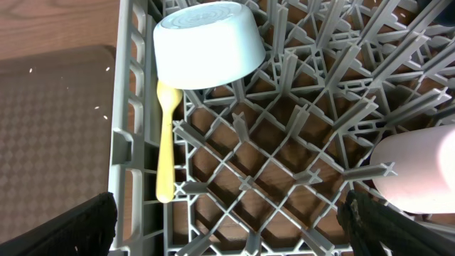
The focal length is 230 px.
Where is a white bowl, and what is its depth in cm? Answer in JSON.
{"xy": [210, 52], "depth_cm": 19.6}
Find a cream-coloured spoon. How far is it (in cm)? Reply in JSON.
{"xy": [169, 94], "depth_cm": 27.4}
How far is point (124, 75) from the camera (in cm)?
21.6
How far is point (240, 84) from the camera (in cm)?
24.3
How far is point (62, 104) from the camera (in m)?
0.33
